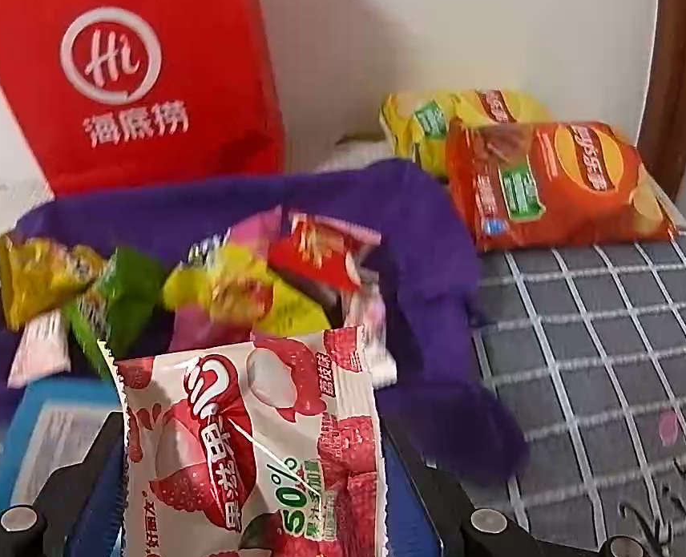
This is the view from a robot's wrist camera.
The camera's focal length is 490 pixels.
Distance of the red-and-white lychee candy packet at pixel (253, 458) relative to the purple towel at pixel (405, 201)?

28.5 cm

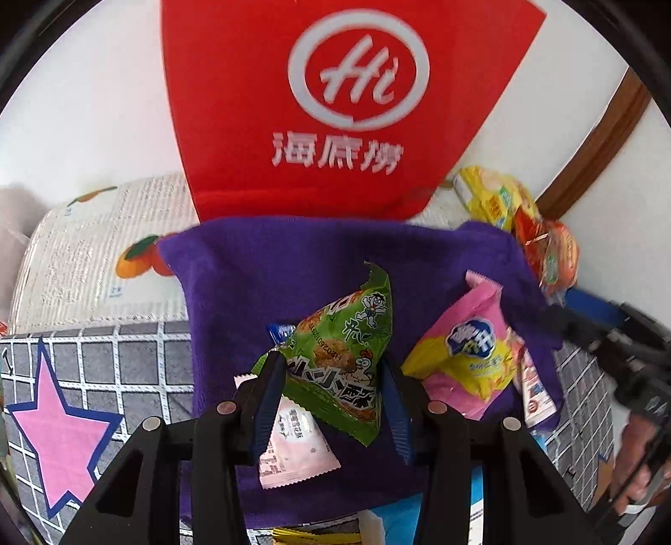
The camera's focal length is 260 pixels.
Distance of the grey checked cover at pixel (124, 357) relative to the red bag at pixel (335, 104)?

23.3 cm

